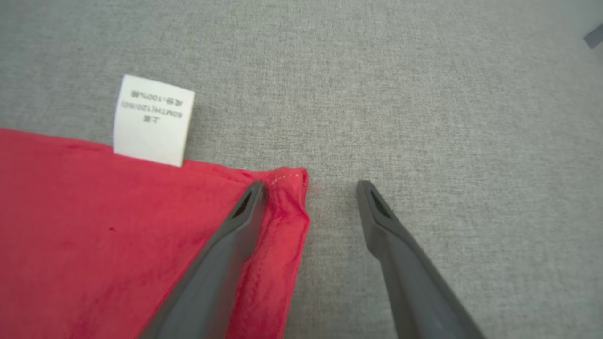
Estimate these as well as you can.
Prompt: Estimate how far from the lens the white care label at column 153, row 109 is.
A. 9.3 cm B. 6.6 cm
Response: A.

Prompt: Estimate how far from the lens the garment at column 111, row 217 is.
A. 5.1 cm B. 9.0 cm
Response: B.

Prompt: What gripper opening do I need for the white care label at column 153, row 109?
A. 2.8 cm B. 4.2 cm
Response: A.

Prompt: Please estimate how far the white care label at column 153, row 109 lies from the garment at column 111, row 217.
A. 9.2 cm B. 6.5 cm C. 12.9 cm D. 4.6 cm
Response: D.

